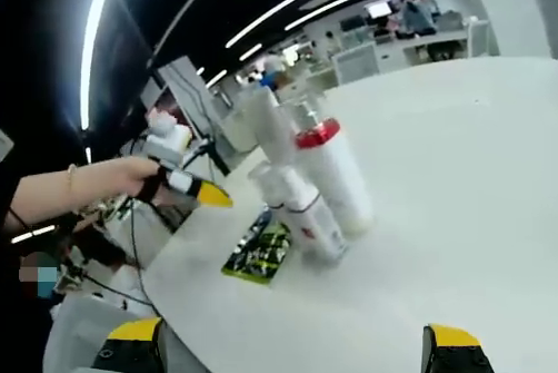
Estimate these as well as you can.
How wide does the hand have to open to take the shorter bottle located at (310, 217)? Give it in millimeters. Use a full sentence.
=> Edge to edge, the shorter bottle located at (310, 217) spans 39mm.
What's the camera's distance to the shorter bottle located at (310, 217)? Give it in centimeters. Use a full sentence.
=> Relative to the camera, the shorter bottle located at (310, 217) sits at a depth of 21.0cm.
